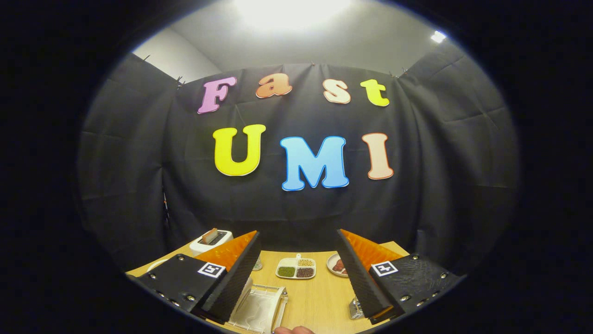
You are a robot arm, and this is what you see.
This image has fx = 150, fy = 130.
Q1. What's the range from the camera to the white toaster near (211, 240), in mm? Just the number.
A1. 468

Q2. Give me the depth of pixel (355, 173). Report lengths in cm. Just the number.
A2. 79.2

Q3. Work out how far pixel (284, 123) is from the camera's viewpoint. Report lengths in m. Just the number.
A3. 0.790

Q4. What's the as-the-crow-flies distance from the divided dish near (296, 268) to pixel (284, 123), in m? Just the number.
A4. 0.823

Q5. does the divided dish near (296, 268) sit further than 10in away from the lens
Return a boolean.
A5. true

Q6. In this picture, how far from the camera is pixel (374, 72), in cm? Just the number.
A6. 84.5

